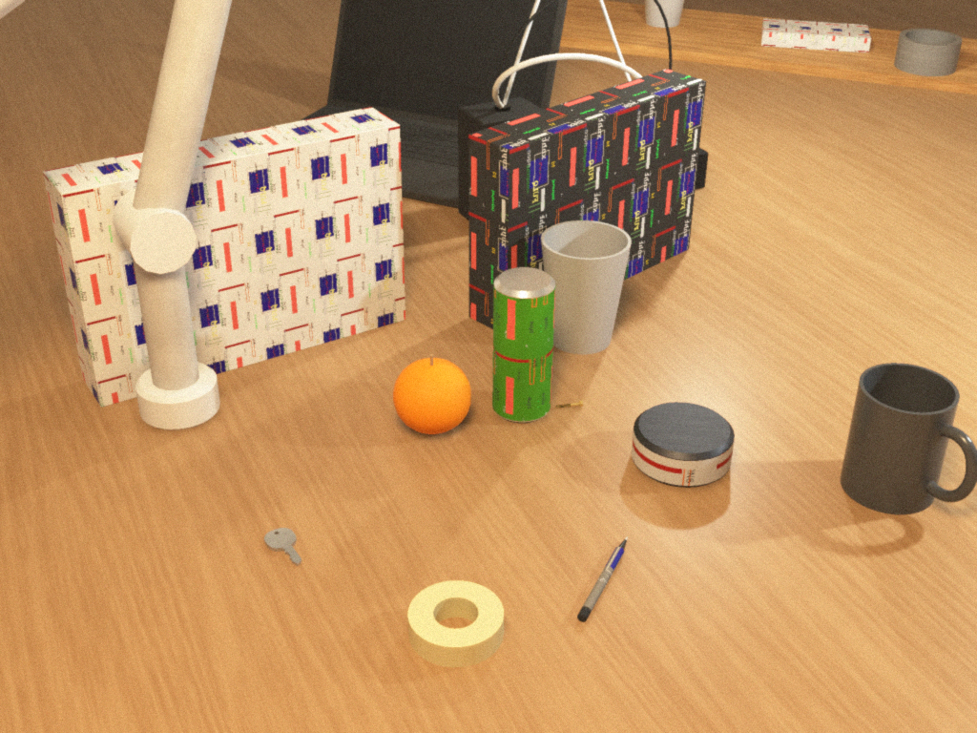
1. Depth estimate for point (520, 25), please.
Point (520, 25) has a depth from the camera of 1.648 meters.
2. Depth estimate for the key at pixel (283, 543), please.
The key at pixel (283, 543) has a depth from the camera of 0.947 meters.
3. Depth estimate for the can at pixel (523, 344), please.
The can at pixel (523, 344) has a depth from the camera of 1.050 meters.
4. Depth estimate for point (750, 128), please.
Point (750, 128) has a depth from the camera of 1.742 meters.
5. Depth estimate for the cup at pixel (585, 282), please.
The cup at pixel (585, 282) has a depth from the camera of 1.148 meters.
6. Depth estimate for point (416, 31), please.
Point (416, 31) has a depth from the camera of 1.709 meters.
7. Between the can at pixel (523, 344) and the cup at pixel (585, 282), what's the distance?
In the real scene, the can at pixel (523, 344) and the cup at pixel (585, 282) are separated by 0.131 meters, point to point.
8. Under 2 meters from the camera, point (182, 195)? (yes/no)
yes
